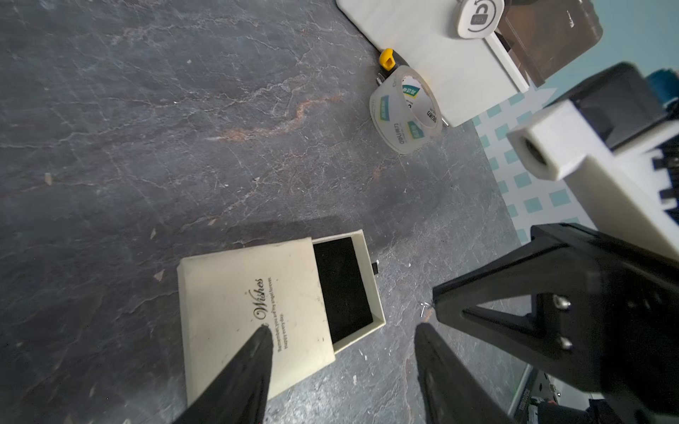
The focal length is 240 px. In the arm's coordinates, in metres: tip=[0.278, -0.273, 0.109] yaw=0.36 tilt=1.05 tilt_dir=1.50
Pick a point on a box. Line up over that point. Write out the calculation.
Box: pixel (300, 286)
Where the gripper would land: (279, 335)
Offset right in the picture ≈ 0.011 m
Offset up in the picture ≈ 0.027 m
Picture right, in the arm's axes = (cos(yaw), sin(yaw)) = (cos(0.36), sin(0.36)) = (0.936, 0.352)
Picture up, in the arm's axes = (-sin(yaw), cos(yaw)) = (-0.352, 0.936)
Move = offset right * picture right + offset up * picture up = 0.011 * (0.936, 0.352) + 0.027 * (-0.352, 0.936) = (0.001, 0.029) m
Target = tip + move = (0.278, -0.273) + (0.001, 0.029) = (0.279, -0.244) m
Length of the move = sqrt(0.001^2 + 0.029^2) = 0.029 m
Lined up before moving (within 0.02 m)? 0.029 >= 0.02, so no
